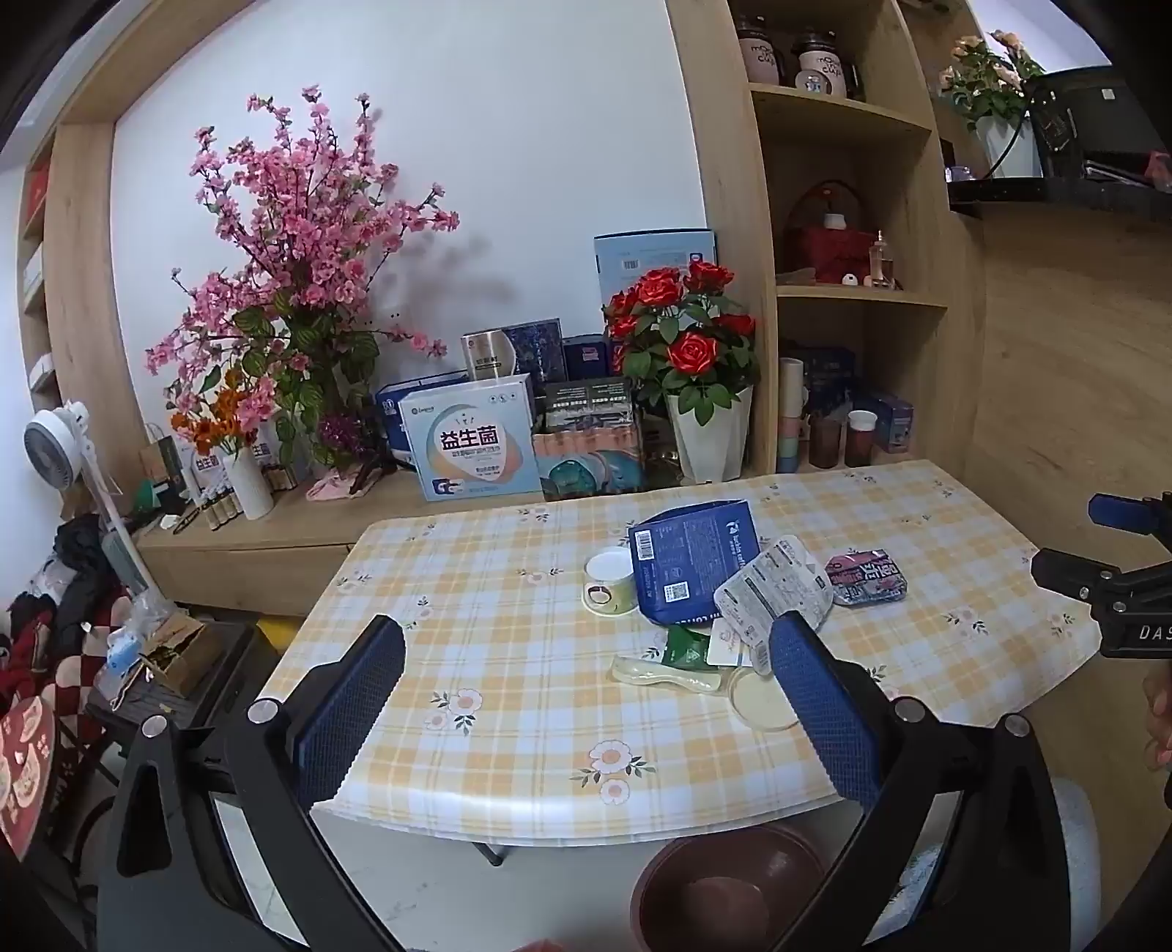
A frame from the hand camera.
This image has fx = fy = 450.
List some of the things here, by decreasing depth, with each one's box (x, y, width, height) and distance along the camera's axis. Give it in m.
1. white flower vase: [220, 447, 54, 73]; 1.006 m
2. light blue box: [594, 229, 122, 76]; 0.904 m
3. light blue box: [398, 374, 143, 128]; 0.892 m
4. white flower vase: [667, 386, 86, 97]; 0.822 m
5. white paper roll: [779, 358, 25, 59]; 0.781 m
6. pink blossom plant: [146, 86, 313, 381]; 0.758 m
7. red rose bouquet: [604, 261, 155, 165]; 0.675 m
8. blue plastic package: [628, 501, 132, 125]; 0.520 m
9. pink and black packet: [826, 550, 82, 57]; 0.494 m
10. white printed package: [715, 535, 119, 141]; 0.464 m
11. green packet: [661, 624, 55, 48]; 0.457 m
12. white printed package: [705, 617, 47, 50]; 0.443 m

